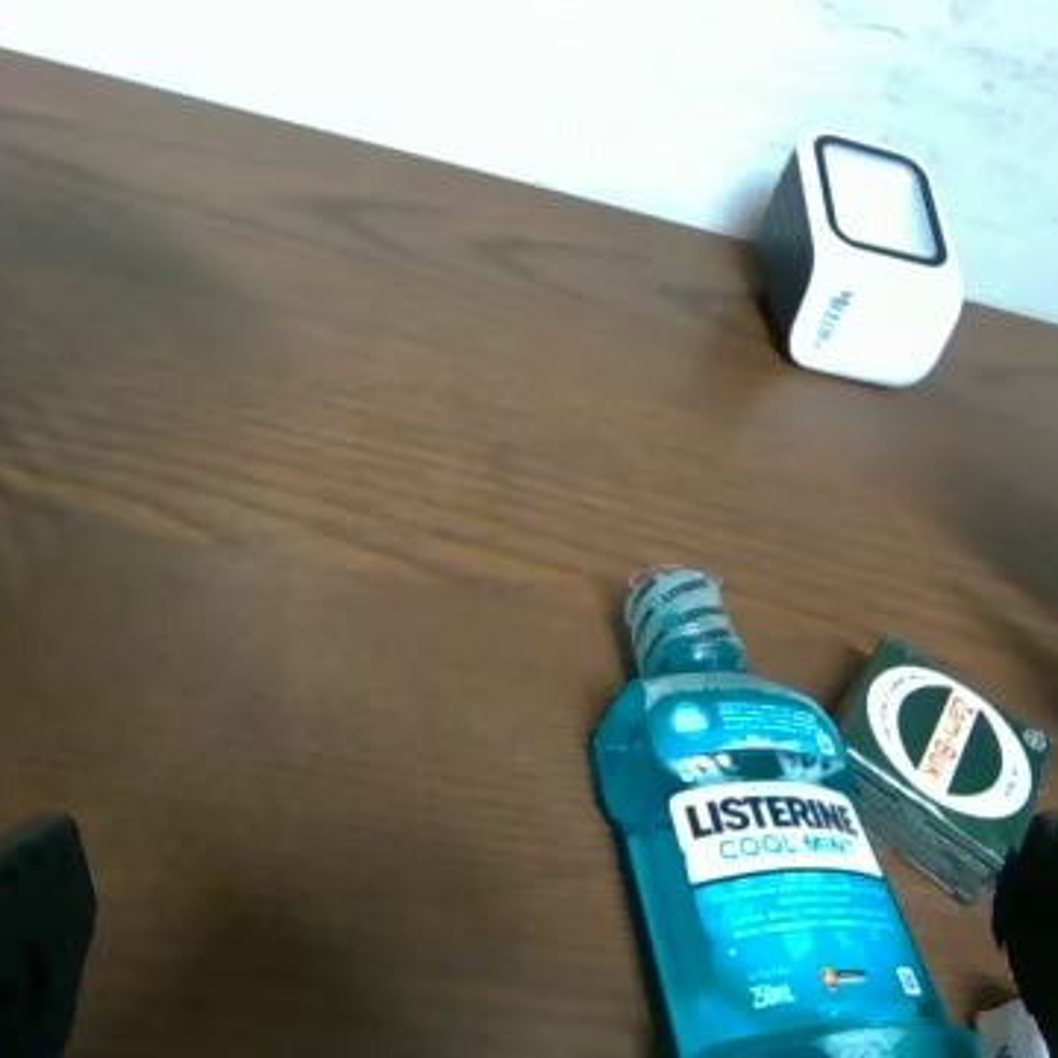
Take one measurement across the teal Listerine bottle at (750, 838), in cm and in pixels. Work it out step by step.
Real span ≈ 6.4 cm
Edge pixels: (633, 890), (851, 795)
Span in pixels = sqrt((851 - 633)^2 + (890 - 795)^2) = 238 px
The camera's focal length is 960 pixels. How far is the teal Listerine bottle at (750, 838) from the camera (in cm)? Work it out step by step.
Distance from the camera = focal length * real span / span in pixels = 960 * 6.4 / 238 = 25.8 cm
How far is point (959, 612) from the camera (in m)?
0.392
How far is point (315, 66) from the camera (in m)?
0.533
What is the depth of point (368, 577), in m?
0.314
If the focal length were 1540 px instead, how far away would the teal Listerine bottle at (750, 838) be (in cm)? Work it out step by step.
Distance from the camera = focal length * real span / span in pixels = 1540 * 6.4 / 238 = 41.4 cm
